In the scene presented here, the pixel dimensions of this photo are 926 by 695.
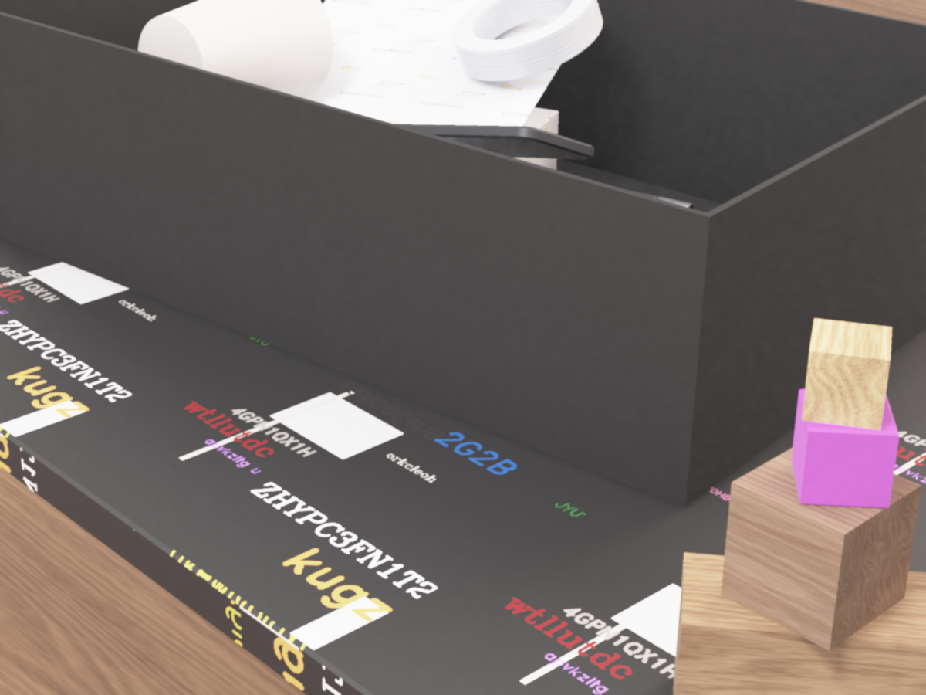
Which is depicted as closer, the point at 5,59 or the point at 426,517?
the point at 426,517

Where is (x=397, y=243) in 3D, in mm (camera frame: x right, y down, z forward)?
(-39, -61, 1045)

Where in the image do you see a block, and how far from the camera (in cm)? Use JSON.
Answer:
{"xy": [816, 554], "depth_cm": 73.6}

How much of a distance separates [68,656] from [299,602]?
55.77 inches

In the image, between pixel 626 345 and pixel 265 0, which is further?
pixel 265 0

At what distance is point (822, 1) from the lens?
5.045 m

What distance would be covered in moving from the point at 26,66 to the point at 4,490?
1.468 meters

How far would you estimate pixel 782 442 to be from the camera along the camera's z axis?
3.430 ft

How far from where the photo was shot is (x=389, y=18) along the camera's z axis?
4.467ft

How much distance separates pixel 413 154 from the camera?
3.324ft

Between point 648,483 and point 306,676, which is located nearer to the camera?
point 306,676

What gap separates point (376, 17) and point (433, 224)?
39.1 cm

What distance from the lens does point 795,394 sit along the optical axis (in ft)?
3.442

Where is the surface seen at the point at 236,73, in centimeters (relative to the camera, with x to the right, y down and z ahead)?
(-15.0, -18.2, 118.9)

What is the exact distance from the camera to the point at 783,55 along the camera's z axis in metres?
1.295

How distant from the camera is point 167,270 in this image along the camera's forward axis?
46.77 inches

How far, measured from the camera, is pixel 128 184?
1.183m

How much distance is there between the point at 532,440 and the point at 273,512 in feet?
0.525

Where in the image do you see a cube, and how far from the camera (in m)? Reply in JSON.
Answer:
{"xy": [844, 462], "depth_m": 0.731}
